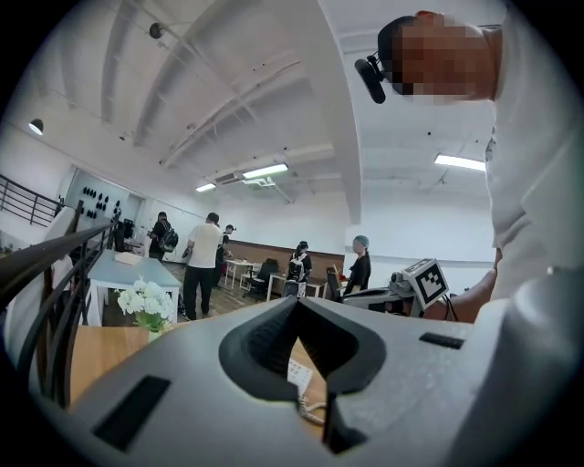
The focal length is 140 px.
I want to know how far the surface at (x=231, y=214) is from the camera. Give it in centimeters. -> 509.5 centimeters
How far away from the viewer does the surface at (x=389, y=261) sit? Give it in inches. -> 107.6 inches
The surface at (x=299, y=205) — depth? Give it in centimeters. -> 400.1 centimeters
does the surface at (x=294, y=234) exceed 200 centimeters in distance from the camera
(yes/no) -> yes
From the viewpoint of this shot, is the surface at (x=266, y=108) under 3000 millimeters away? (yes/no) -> yes
